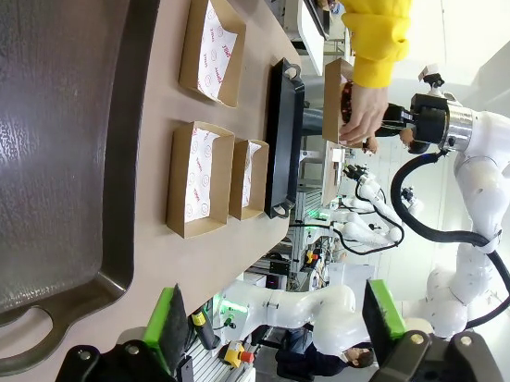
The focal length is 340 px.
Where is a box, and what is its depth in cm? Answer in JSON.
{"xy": [223, 147], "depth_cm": 51.5}
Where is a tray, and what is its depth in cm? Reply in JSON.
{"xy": [67, 53], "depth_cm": 21.8}
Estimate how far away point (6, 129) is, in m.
0.174
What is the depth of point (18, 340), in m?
0.175
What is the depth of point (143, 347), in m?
0.089
